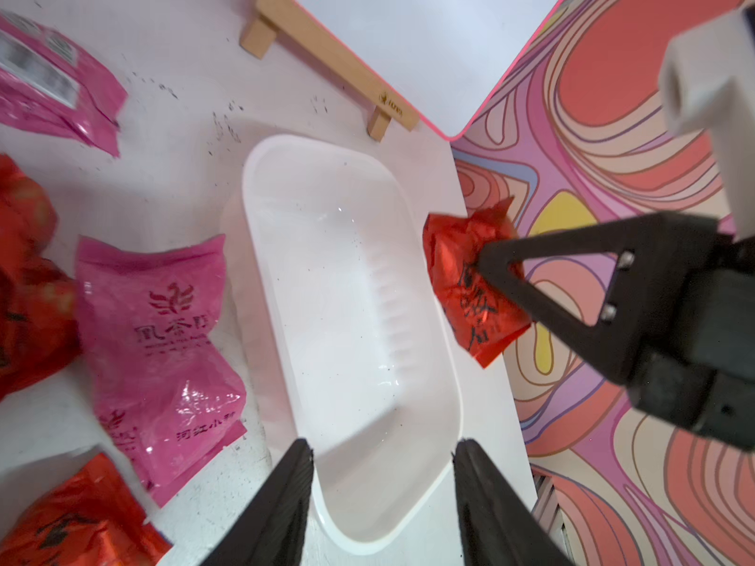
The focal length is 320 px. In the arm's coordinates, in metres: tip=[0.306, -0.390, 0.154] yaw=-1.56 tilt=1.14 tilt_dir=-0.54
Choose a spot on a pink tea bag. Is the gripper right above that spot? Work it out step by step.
Pink tea bag: pixel (169, 387)
Spot straight below the gripper: (216, 446)
Gap right in the image: about -0.032 m
Gap up in the image: about 0.024 m
Image right, in the arm's axes = (cos(yaw), sin(yaw)) = (cos(-1.56), sin(-1.56)) = (0.011, -1.000)
Image up, in the arm's axes = (-sin(yaw), cos(yaw)) = (1.000, 0.011)
Move = gap right * image right + gap up * image up = -0.032 * (0.011, -1.000) + 0.024 * (1.000, 0.011) = (0.024, 0.032) m
Goal = tip + move = (0.306, -0.390) + (0.024, 0.032) = (0.330, -0.358) m
Distance to move = sqrt(0.024^2 + 0.032^2) = 0.040 m
Lined up (within 0.02 m)? 0.040 >= 0.02, so no
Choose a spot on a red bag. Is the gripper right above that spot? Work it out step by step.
Red bag: pixel (486, 319)
Spot straight below the gripper: (216, 446)
Gap right in the image: about 0.091 m
Gap up in the image: about 0.061 m
Image right, in the arm's axes = (cos(yaw), sin(yaw)) = (cos(-1.56), sin(-1.56)) = (0.011, -1.000)
Image up, in the arm's axes = (-sin(yaw), cos(yaw)) = (1.000, 0.011)
Move = gap right * image right + gap up * image up = 0.091 * (0.011, -1.000) + 0.061 * (1.000, 0.011) = (0.062, -0.090) m
Goal = tip + move = (0.306, -0.390) + (0.062, -0.090) = (0.368, -0.480) m
Distance to move = sqrt(0.062^2 + (-0.090)^2) = 0.109 m
Lined up (within 0.02 m)? 0.109 >= 0.02, so no
